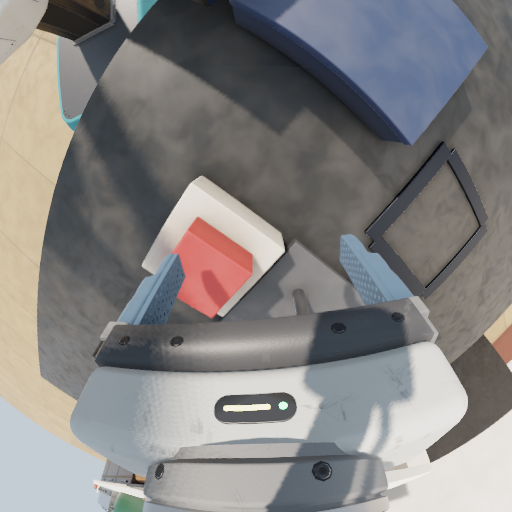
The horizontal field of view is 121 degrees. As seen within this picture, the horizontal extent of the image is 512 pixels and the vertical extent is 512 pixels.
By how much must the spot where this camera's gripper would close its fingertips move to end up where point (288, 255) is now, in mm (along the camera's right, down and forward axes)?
(34, -1, 109)

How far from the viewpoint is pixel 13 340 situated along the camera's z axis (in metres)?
1.648

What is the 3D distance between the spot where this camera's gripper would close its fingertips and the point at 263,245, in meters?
0.068

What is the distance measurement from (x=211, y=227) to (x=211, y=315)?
0.083 meters

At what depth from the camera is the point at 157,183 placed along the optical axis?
246 mm

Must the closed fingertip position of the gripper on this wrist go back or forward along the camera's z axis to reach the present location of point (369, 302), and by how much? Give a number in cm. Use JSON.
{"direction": "back", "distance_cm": 5.2}

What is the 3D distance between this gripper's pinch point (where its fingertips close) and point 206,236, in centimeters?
5.8

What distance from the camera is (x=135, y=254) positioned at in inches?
11.31

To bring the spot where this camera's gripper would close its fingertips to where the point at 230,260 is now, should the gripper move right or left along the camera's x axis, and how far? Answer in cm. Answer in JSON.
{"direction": "left", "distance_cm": 2.4}

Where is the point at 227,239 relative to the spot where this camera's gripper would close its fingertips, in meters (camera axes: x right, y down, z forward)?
(-0.029, -0.016, 0.057)

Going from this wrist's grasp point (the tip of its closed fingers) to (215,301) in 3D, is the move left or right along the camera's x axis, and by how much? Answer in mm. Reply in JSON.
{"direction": "left", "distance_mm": 40}

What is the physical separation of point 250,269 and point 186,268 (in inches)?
2.16

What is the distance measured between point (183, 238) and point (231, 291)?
6.3cm

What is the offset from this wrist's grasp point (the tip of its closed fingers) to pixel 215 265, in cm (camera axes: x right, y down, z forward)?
(-3.6, 0.7, 3.5)

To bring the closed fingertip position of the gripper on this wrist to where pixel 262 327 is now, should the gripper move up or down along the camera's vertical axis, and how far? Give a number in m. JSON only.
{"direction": "down", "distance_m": 0.022}

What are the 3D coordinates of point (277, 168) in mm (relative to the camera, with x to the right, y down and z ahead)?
(22, -91, 240)

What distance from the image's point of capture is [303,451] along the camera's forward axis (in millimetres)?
35

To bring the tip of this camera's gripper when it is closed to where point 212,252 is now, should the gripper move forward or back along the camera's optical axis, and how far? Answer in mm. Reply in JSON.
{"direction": "forward", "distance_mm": 30}

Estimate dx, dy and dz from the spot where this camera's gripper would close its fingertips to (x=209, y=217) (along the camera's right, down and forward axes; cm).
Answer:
(-4.6, -3.6, 5.4)

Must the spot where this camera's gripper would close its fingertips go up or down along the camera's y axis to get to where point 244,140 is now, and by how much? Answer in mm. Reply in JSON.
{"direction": "up", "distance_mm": 117}
